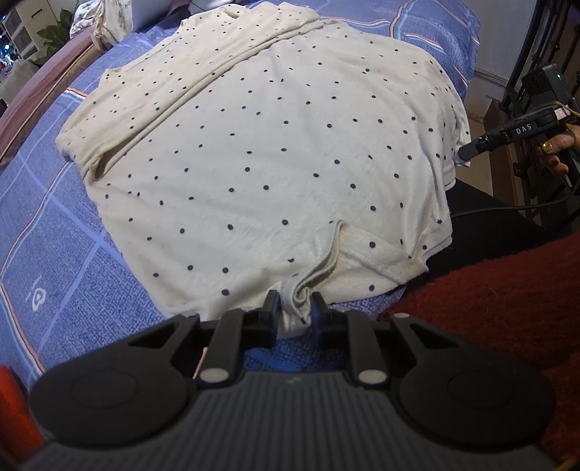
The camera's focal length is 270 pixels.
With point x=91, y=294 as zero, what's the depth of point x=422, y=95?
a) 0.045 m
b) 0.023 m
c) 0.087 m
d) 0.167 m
a) 0.045 m

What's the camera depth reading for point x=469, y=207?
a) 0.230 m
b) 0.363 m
a) 0.230 m

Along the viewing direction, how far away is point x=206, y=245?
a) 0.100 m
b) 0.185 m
b) 0.185 m

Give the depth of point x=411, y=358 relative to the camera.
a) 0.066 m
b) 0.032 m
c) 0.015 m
a) 0.066 m

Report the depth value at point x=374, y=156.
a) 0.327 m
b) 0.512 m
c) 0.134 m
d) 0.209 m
d) 0.209 m

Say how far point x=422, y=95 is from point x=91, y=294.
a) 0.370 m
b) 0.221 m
a) 0.370 m

